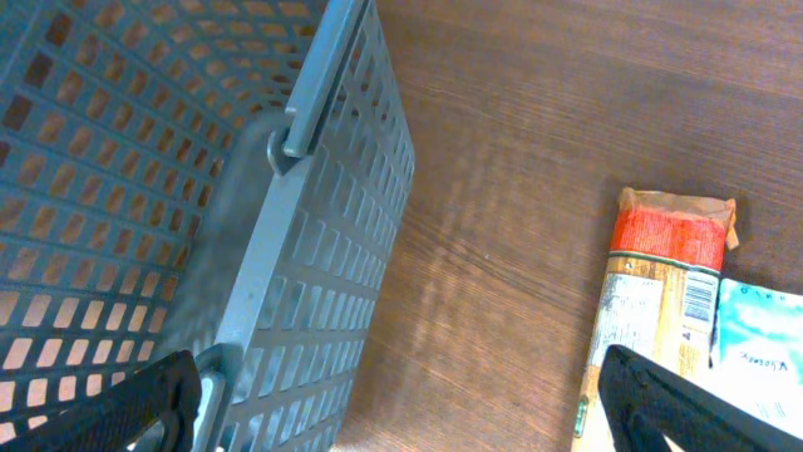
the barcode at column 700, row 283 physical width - 2.5 cm.
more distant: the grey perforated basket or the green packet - The grey perforated basket.
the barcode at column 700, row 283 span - 3.6 cm.
